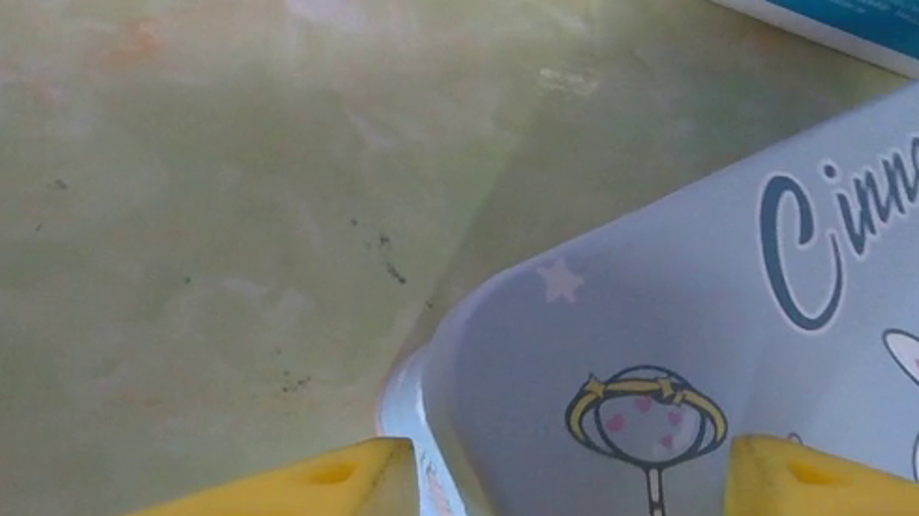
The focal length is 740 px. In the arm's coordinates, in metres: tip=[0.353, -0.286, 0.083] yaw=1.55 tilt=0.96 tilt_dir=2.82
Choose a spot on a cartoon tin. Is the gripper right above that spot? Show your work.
Cartoon tin: pixel (861, 370)
Spot straight below the gripper: (569, 428)
Offset right in the picture ≈ 0.042 m
Offset up in the picture ≈ 0.009 m
Picture right, in the arm's axes = (cos(yaw), sin(yaw)) = (cos(1.55), sin(1.55)) = (0.021, 1.000)
Picture up, in the arm's axes = (-sin(yaw), cos(yaw)) = (-1.000, 0.021)
Move = offset right · picture right + offset up · picture up = 0.042 · (0.021, 1.000) + 0.009 · (-1.000, 0.021) = (-0.008, 0.042) m
Target = tip + move = (0.353, -0.286) + (-0.008, 0.042) = (0.345, -0.244) m
Length of the move = √((-0.008)² + 0.042²) = 0.043 m
Lined up (within 0.02 m)? 0.043 ≥ 0.02, so no
